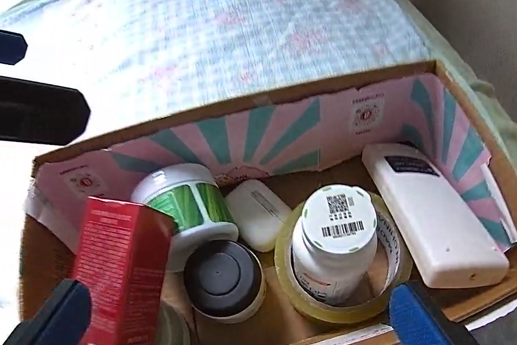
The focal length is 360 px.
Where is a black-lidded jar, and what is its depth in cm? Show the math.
Location: (223, 280)
Edge pixels: (222, 240), (222, 321)
Size in pixels = 321 − 240 = 81 px
True size ≈ 5.6 cm
Depth = focal length × true size / size in pixels = 360 × 5.6 / 81 = 24.9 cm
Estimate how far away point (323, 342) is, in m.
0.194
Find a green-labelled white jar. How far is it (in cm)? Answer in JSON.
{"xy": [189, 202], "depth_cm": 24.3}
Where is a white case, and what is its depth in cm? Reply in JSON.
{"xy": [258, 213], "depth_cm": 28.5}
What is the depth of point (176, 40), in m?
0.434
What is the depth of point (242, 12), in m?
0.445
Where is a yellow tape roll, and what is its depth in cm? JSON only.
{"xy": [287, 274], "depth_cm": 23.3}
